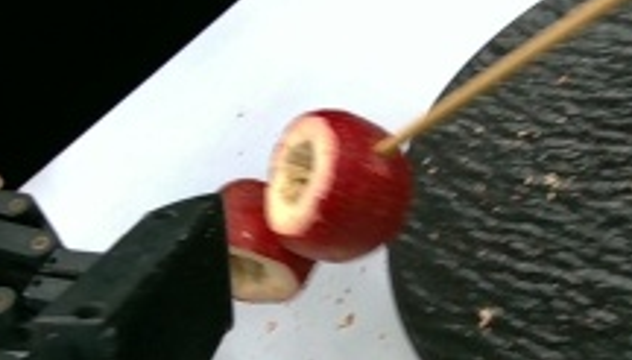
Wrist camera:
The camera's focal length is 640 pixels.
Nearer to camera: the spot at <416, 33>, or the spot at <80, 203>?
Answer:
The spot at <416, 33>.
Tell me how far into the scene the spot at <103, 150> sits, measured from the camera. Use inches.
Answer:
19.0 in.
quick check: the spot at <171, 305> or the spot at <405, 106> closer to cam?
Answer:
The spot at <171, 305>.
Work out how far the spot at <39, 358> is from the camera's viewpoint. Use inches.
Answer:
2.7 in.
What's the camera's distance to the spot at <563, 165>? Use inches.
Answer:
8.2 in.
